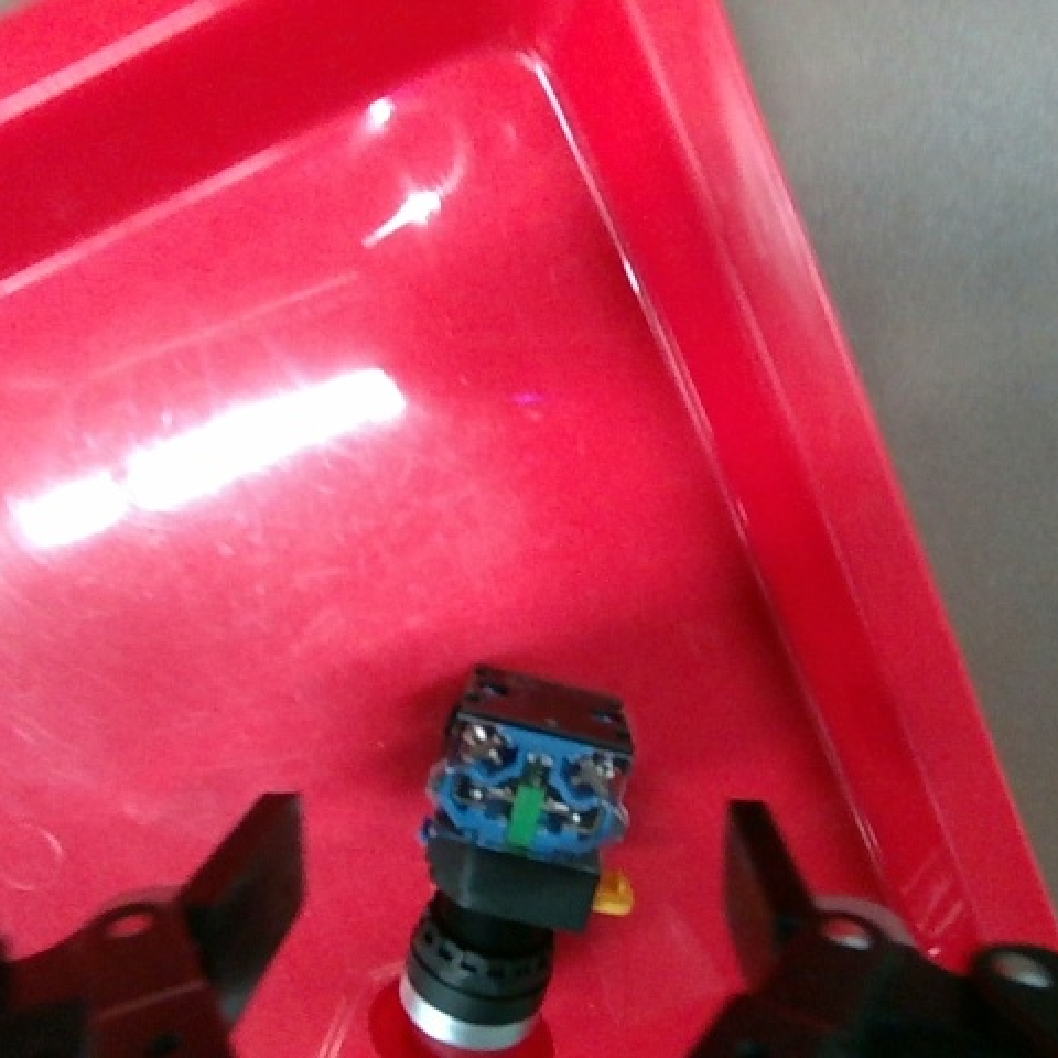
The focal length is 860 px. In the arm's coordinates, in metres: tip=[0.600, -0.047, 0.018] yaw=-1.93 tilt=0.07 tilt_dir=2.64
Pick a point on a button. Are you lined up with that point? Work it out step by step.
Button: at (521, 823)
Going straight down, the gripper lands at: (513, 861)
Offset right in the image ≈ 0.003 m
Offset up in the image ≈ 0.013 m
Image right, in the arm's axes = (cos(yaw), sin(yaw)) = (cos(-1.93), sin(-1.93)) = (-0.352, -0.936)
Image up, in the arm's axes = (-sin(yaw), cos(yaw)) = (0.936, -0.352)
Move = offset right · image right + offset up · image up = 0.003 · (-0.352, -0.936) + 0.013 · (0.936, -0.352) = (0.011, -0.007) m
Goal = tip + move = (0.600, -0.047) + (0.011, -0.007) = (0.611, -0.054) m
Length of the move = √(0.011² + (-0.007)²) = 0.013 m
Lined up (within 0.02 m)? 0.013 < 0.02, so yes
